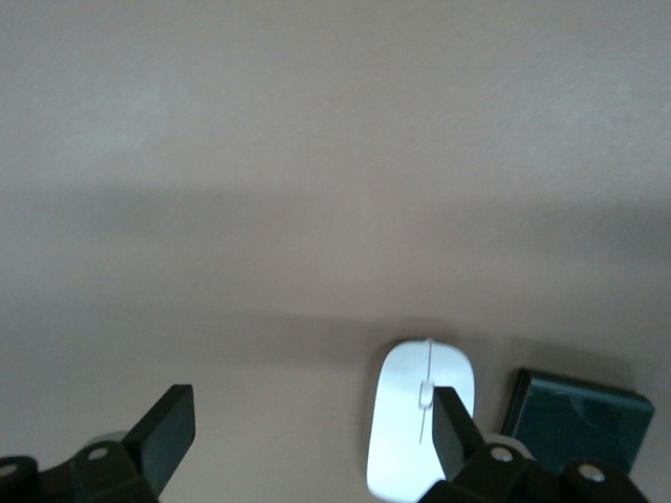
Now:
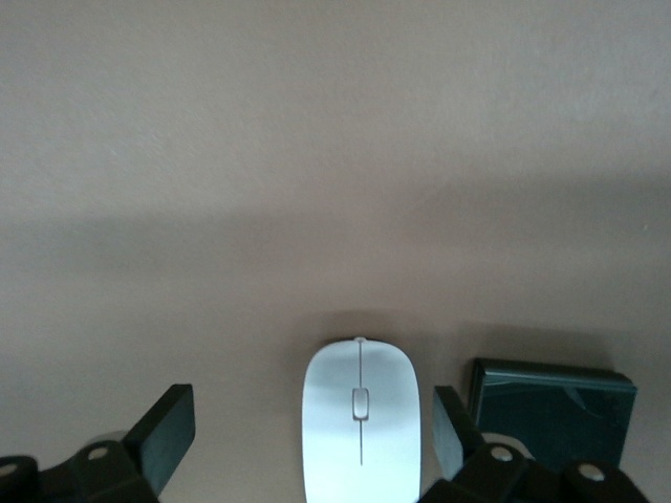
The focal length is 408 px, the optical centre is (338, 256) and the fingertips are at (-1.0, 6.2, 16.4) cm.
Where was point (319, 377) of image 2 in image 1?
[395, 368]
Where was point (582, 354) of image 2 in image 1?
[611, 375]
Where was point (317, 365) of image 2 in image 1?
[393, 357]
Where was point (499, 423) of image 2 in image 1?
[535, 429]
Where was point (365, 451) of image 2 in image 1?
[425, 434]
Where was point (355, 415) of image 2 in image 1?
[421, 404]
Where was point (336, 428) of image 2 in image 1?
[404, 412]
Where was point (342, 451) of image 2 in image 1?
[406, 432]
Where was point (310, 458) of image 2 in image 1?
[379, 435]
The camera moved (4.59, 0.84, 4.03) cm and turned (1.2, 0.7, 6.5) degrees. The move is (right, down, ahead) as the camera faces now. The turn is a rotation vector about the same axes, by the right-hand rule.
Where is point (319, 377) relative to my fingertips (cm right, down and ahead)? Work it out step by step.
Same point in image 1: (395, 368)
Lens distortion: small
Without the rotation = (395, 368) rotated by (-1.2, -0.7, -6.5) degrees = (403, 370)
Shift in x = 403 - 319 = 84 px
Pixels from centre = 403 - 338 = 65 px
Depth = (focal length · move right - pixels from centre · move ahead) / shift = (408 · 4.59 - 65 · 4.03) / 84 = (1872.72 - 261.95) / 84 = 1610.77 / 84 = 19.2 cm
Right of the camera = (x - centre x) · depth / focal length = (319 - 338) · 19.2 / 408 = -0.9 cm
Down from the camera = (y - centre y) · depth / focal length = (377 - 256) · 19.2 / 408 = 5.7 cm
From the fingertips = (right, down, depth) - fingertips = (-0.9, 5.7, 19.2) - (-1.0, 6.2, 16.4) = (0.1, -0.5, 2.8) cm
Between the fingers? no
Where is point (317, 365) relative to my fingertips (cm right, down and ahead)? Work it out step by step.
Same point in image 1: (393, 357)
Lens distortion: small
Without the rotation = (393, 357) rotated by (-1.2, -0.7, -6.5) degrees = (400, 359)
Shift in x = 400 - 317 = 83 px
Pixels from centre = 400 - 338 = 62 px
Depth = (focal length · move right - pixels from centre · move ahead) / shift = (408 · 4.59 - 62 · 4.03) / 83 = (1872.72 - 249.86) / 83 = 1622.86 / 83 = 19.6 cm
Right of the camera = (x - centre x) · depth / focal length = (317 - 338) · 19.6 / 408 = -1.0 cm
Down from the camera = (y - centre y) · depth / focal length = (365 - 256) · 19.6 / 408 = 5.2 cm
From the fingertips = (right, down, depth) - fingertips = (-1.0, 5.2, 19.6) - (-1.0, 6.2, 16.4) = (0.0, -1.0, 3.2) cm
Between the fingers? no
